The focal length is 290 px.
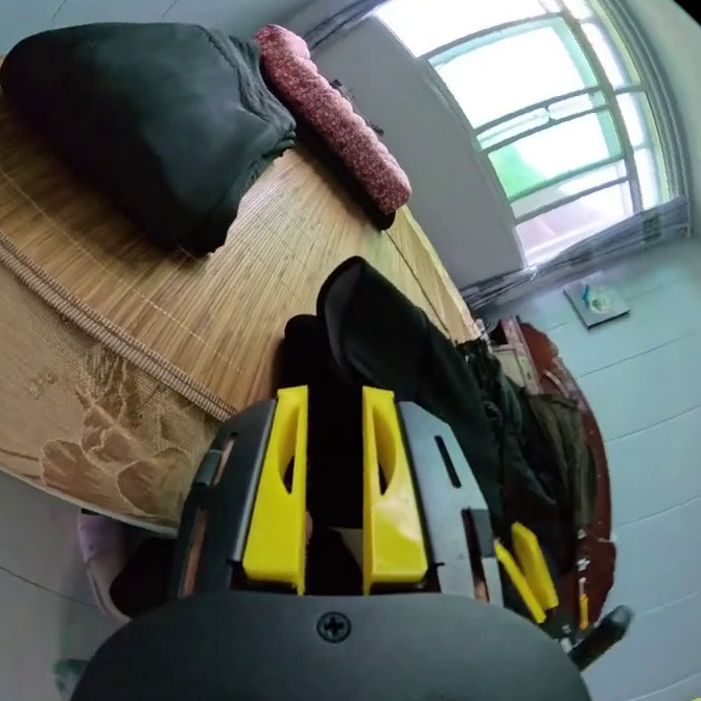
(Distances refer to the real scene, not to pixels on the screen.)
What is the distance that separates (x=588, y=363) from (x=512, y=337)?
0.747m

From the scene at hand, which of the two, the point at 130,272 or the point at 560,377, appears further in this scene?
the point at 560,377

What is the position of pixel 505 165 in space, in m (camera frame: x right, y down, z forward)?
(1.421, -1.746, 2.265)

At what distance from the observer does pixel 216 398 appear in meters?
0.209

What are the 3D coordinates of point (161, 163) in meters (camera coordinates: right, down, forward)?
(-0.144, -0.156, 0.181)

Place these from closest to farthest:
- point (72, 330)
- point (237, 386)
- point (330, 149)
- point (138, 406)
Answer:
1. point (72, 330)
2. point (138, 406)
3. point (237, 386)
4. point (330, 149)

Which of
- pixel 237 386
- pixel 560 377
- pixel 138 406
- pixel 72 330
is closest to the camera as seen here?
pixel 72 330

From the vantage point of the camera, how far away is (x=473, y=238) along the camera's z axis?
2636 millimetres

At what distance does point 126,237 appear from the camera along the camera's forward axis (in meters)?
0.192

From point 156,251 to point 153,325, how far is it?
0.246 ft

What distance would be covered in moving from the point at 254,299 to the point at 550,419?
1.299 m

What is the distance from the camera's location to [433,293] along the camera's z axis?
1.189 metres

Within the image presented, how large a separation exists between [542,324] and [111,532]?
3397 millimetres

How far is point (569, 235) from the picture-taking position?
8.547 ft

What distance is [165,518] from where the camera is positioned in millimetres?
218

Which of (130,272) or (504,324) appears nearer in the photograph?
(130,272)

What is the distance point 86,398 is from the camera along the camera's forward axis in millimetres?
148

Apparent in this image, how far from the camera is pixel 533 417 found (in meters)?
1.089

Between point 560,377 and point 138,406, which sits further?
point 560,377

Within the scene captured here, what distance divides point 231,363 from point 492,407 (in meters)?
0.990

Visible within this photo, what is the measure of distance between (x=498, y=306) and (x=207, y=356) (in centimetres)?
336.3

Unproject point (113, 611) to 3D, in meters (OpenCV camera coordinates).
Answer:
(-0.509, 0.534, 0.323)

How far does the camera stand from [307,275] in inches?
16.21
